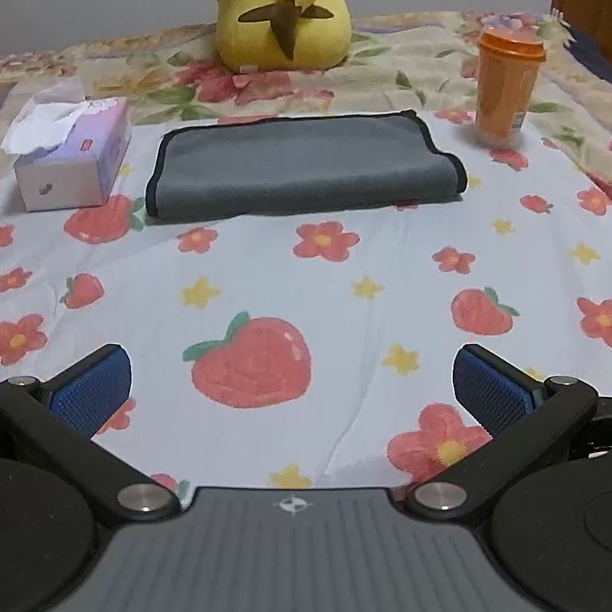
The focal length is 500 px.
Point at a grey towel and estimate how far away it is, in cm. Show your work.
Location: (311, 163)
Endpoints: (152, 175), (448, 153)
Apparent size = √((448 − 152)² + (175 − 153)²) = 297 px
True size ≈ 30.0 cm
Distance from the camera = focal length × true size / apparent size = 500 × 30.0 / 297 = 50.5 cm
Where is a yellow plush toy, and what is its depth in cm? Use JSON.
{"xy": [285, 17], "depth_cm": 72.9}
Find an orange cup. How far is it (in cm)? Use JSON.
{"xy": [510, 57], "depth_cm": 48.9}
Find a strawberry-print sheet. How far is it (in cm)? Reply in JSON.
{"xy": [292, 349], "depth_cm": 32.5}
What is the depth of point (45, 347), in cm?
31.9
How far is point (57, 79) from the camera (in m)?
0.834
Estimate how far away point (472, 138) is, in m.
0.583
